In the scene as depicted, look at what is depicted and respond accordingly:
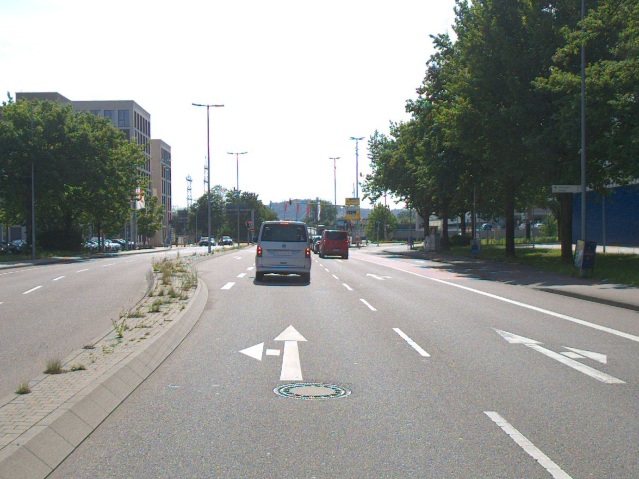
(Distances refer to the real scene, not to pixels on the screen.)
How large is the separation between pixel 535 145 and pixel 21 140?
3377 cm

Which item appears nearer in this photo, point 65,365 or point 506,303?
point 65,365

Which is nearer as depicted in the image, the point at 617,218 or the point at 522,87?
the point at 522,87

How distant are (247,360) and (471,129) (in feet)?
95.6

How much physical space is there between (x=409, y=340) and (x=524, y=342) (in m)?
1.65

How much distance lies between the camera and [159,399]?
6.87m

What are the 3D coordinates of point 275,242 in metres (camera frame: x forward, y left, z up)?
(23.98, 1.41, -0.09)

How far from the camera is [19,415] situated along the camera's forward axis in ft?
18.3

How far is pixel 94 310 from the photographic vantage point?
15.5 metres

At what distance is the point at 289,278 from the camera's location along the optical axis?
26.7 meters

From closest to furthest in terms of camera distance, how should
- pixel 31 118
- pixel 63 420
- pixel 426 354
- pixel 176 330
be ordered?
pixel 63 420 < pixel 426 354 < pixel 176 330 < pixel 31 118

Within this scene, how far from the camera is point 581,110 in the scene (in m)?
27.8

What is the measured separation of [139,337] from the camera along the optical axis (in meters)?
9.73

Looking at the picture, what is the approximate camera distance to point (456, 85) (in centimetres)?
3850

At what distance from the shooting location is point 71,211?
66705 millimetres

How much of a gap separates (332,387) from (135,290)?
14171mm

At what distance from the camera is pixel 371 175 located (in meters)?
77.1

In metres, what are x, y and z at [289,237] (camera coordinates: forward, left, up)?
(24.05, 0.96, 0.07)

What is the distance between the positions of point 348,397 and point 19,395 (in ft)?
10.3

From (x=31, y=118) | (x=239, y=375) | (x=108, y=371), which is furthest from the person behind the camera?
(x=31, y=118)

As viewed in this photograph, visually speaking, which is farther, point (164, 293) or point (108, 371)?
point (164, 293)

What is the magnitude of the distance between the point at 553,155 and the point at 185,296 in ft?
75.4

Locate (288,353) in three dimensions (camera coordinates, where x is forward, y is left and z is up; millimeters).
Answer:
(9693, 403, -1415)
